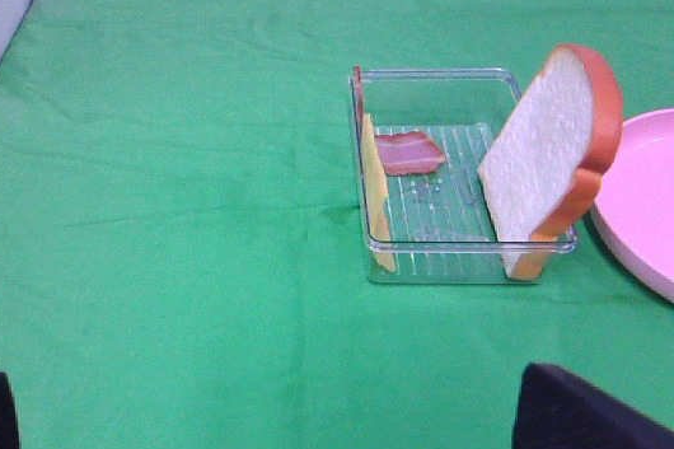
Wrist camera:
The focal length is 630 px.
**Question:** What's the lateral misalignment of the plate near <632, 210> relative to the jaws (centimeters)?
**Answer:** 27.7cm to the right

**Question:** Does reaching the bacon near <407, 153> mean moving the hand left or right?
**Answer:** right

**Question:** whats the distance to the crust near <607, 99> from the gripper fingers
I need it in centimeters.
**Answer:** ~32.7cm

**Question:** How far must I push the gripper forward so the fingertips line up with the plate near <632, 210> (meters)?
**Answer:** ~0.343m

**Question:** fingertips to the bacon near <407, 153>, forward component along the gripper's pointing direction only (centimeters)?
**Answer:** ~40.7cm

